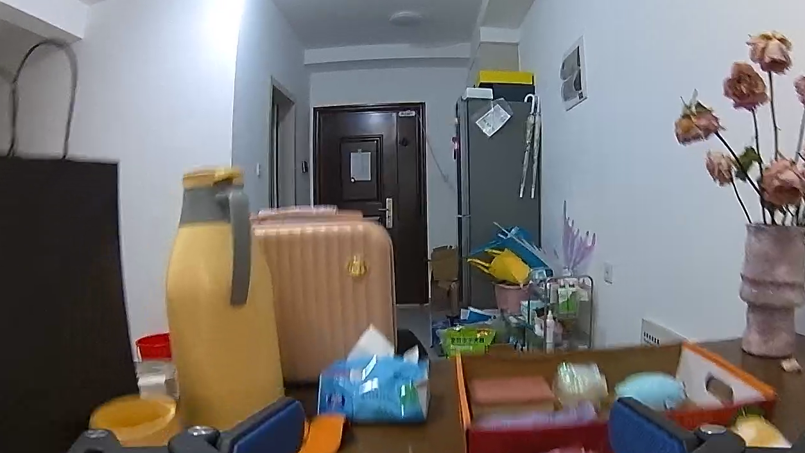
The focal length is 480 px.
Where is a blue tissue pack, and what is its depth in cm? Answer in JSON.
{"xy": [373, 387], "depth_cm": 56.0}
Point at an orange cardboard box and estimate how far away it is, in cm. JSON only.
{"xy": [528, 442], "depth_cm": 40.4}
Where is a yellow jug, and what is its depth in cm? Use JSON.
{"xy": [220, 297], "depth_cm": 48.4}
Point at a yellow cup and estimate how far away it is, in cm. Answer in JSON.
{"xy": [132, 413], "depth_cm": 39.5}
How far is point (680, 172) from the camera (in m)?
1.440
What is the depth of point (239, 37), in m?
2.541
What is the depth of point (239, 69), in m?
2.627
